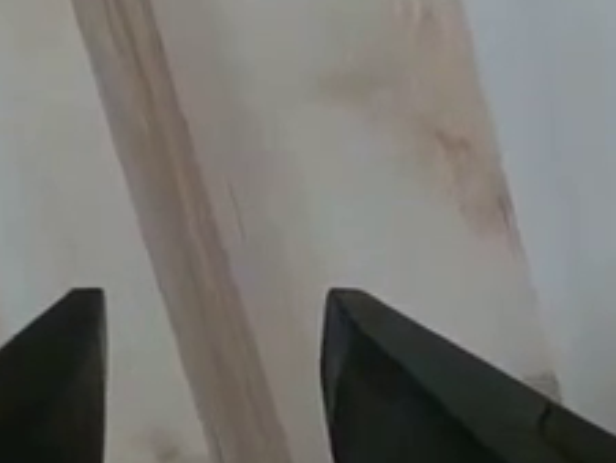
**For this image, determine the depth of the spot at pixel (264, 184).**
Roughly 8 inches.

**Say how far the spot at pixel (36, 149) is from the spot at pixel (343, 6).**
Roughly 3 inches.

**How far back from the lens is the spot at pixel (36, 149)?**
Roughly 9 inches.

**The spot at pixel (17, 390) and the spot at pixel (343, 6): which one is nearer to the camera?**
The spot at pixel (17, 390).

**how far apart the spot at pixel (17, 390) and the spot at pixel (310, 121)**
Roughly 6 inches.

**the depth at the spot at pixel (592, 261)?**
Roughly 8 inches.

